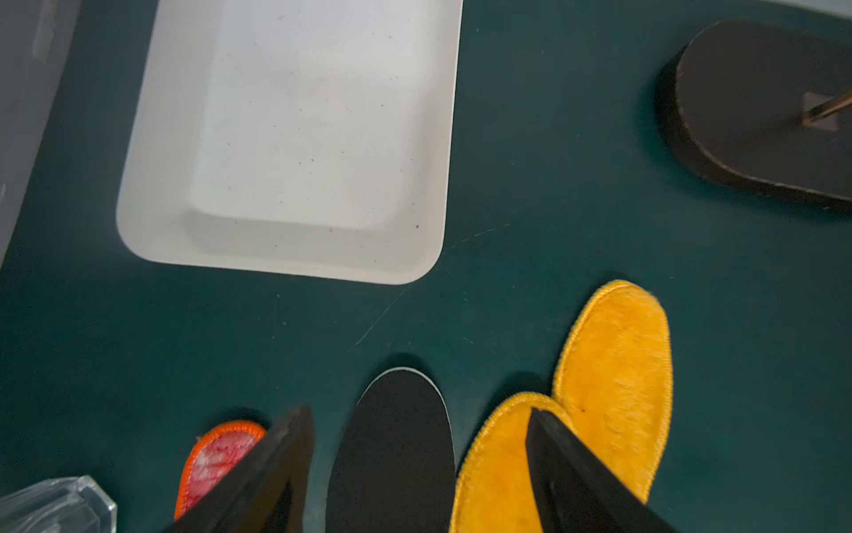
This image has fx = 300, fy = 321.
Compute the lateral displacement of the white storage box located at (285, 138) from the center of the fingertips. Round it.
Maybe 4 in left.

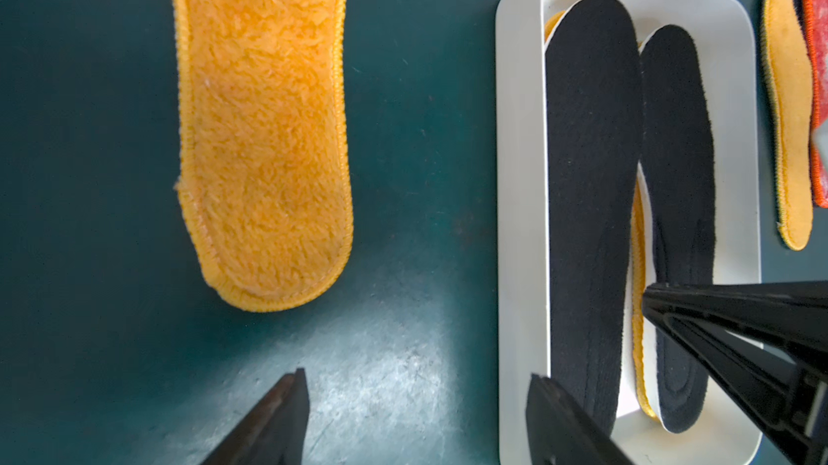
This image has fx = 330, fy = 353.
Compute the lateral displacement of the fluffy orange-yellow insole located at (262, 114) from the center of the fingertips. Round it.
Maybe 2 in left.

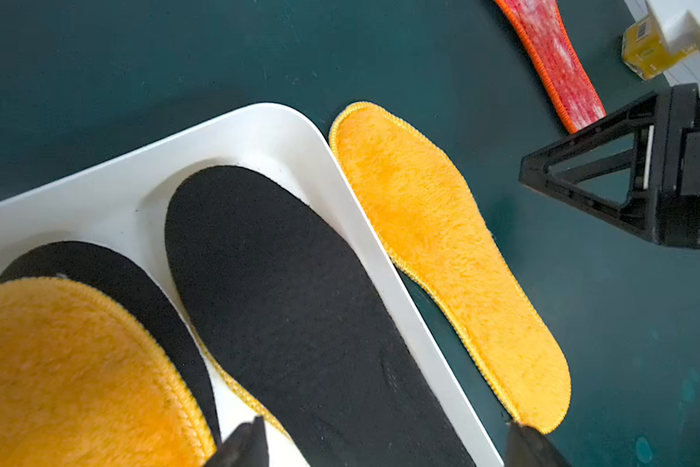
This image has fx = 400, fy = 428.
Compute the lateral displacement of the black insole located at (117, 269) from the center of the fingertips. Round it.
Maybe 4 in left.

